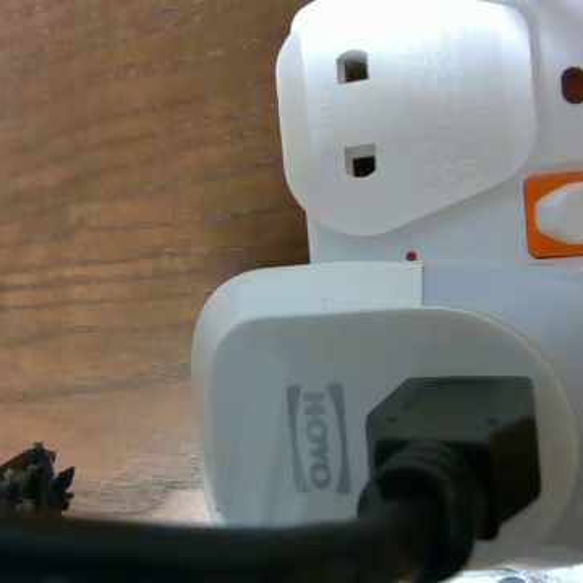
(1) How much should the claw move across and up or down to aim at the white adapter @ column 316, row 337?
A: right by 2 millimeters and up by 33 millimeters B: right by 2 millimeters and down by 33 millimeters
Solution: A
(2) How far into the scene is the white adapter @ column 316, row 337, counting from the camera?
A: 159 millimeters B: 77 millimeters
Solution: B
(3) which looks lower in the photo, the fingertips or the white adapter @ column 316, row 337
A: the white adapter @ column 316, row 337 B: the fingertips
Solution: B
